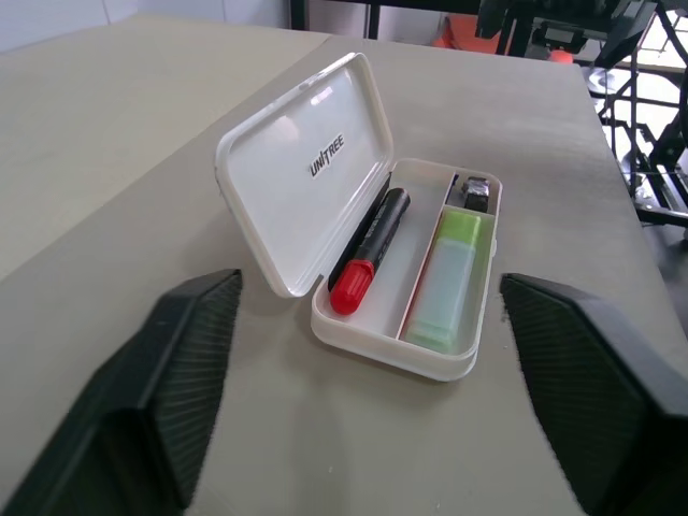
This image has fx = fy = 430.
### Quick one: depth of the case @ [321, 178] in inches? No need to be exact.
about 10 inches

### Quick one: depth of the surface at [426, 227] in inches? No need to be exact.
about 12 inches

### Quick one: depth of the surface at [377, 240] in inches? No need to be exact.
about 11 inches

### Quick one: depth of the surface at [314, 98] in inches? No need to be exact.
about 10 inches

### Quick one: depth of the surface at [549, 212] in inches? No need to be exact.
about 13 inches

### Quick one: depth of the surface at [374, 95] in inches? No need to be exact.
about 12 inches

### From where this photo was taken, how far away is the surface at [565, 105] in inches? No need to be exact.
about 21 inches

